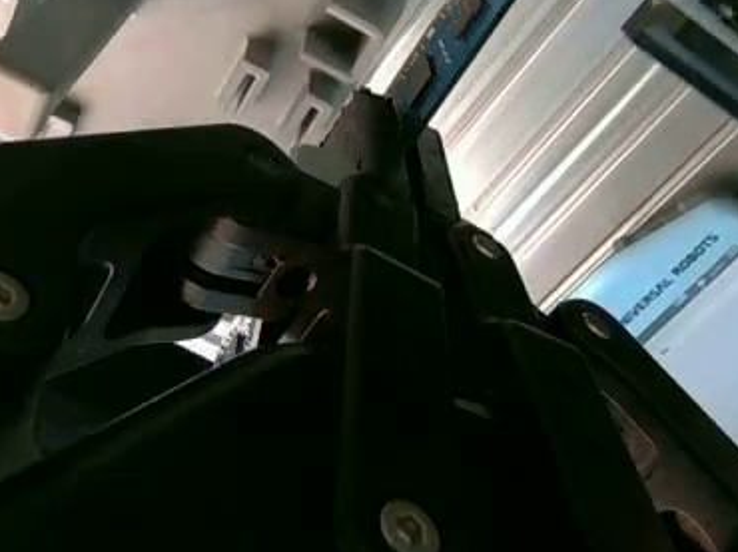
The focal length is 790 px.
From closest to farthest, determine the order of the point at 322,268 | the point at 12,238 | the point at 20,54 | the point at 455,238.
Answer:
1. the point at 12,238
2. the point at 322,268
3. the point at 455,238
4. the point at 20,54

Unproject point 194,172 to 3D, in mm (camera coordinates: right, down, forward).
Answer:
(-24, -14, 105)

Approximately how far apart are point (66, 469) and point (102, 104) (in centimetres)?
37.8

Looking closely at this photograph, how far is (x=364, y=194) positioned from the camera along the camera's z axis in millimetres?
122

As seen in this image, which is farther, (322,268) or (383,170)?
(383,170)

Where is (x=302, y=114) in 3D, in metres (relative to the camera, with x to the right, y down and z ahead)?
(-0.034, -0.081, 0.391)

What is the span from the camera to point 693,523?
10.5 centimetres

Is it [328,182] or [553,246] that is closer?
[328,182]

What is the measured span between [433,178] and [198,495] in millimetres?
91

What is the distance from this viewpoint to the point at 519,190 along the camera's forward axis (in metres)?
0.449

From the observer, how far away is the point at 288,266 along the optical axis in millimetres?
115

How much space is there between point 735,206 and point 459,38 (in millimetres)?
316

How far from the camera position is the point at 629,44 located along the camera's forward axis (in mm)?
397

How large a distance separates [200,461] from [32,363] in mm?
18

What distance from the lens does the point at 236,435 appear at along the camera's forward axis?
0.077 m

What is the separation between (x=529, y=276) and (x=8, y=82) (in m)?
0.323

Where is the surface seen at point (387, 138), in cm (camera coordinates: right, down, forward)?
(0.3, -2.6, 14.5)

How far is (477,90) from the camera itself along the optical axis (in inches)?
16.20

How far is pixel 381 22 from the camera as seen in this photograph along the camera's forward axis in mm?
353

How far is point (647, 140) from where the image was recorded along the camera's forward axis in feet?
1.408

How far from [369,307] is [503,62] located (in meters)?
0.337

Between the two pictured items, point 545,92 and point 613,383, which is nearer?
point 613,383

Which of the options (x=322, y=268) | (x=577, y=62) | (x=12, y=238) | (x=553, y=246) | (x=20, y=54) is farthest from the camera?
(x=553, y=246)
